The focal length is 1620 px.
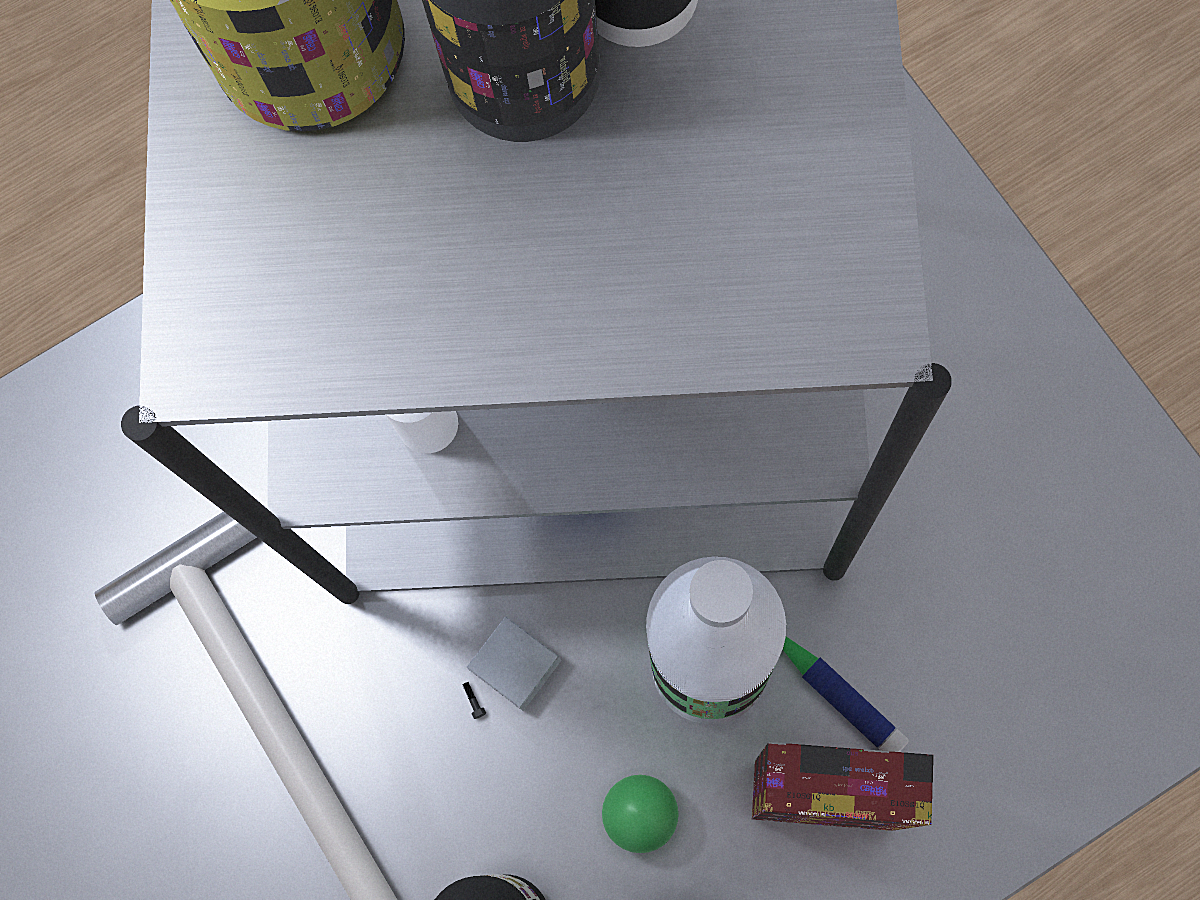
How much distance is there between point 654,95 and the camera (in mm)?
690

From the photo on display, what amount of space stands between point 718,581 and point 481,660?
315mm

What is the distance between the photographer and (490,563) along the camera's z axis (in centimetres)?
107.8

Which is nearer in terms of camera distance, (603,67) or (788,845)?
(603,67)

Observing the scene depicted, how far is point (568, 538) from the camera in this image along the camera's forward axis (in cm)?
107.9

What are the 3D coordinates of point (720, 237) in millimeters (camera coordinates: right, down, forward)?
(50, -88, 673)

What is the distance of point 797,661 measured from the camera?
41.17 inches

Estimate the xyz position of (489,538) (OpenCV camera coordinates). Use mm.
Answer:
(-74, 59, 1082)

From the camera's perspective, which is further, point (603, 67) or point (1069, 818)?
point (1069, 818)

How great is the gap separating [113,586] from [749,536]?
1.380ft

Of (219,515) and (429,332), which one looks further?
(219,515)

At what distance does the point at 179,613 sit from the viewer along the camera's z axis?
1.09 meters

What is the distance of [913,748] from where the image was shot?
1042 millimetres

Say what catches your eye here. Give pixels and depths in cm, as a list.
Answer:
- block (514, 663): 104.5 cm
- bottle (714, 638): 81.8 cm

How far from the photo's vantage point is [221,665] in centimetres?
105.3

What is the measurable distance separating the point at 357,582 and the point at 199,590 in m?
0.10

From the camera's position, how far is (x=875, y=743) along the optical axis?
1032 millimetres

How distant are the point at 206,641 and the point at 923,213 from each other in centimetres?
56.7
